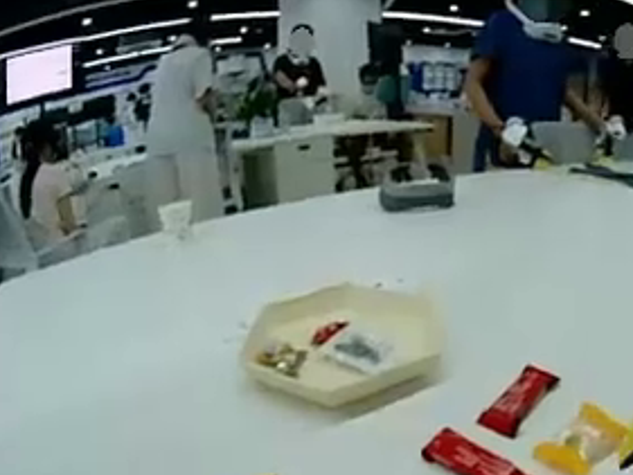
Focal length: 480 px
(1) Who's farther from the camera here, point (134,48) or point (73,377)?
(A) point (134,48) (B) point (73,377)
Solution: A
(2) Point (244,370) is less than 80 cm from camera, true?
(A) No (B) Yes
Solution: B
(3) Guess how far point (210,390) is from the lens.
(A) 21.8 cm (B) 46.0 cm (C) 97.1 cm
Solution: B
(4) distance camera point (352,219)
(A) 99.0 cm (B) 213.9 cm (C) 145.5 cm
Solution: A
